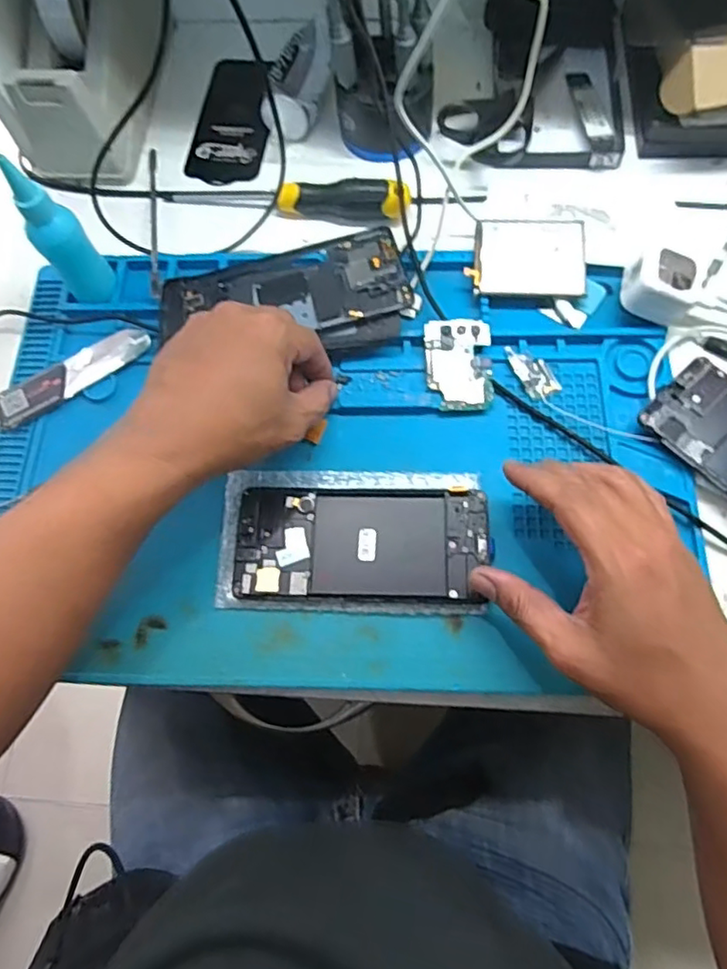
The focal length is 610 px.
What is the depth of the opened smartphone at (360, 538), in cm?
38.9
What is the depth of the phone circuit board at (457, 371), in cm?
43.0
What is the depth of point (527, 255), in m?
0.45
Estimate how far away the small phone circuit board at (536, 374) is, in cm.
43.4
